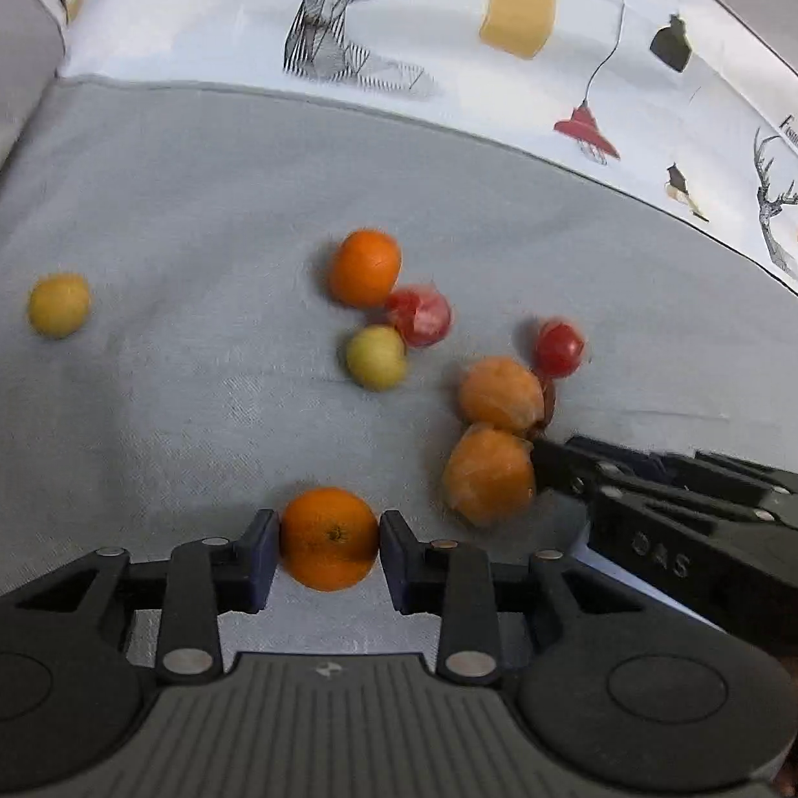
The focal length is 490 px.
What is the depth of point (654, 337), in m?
0.287
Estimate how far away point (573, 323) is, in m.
0.270
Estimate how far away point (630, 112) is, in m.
0.355
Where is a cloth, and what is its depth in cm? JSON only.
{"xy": [191, 185], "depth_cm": 23.2}
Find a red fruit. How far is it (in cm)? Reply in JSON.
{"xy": [418, 316], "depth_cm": 21.2}
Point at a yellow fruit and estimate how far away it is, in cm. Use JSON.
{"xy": [59, 305], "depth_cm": 17.7}
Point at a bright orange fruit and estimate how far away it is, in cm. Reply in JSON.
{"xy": [329, 538], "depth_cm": 14.7}
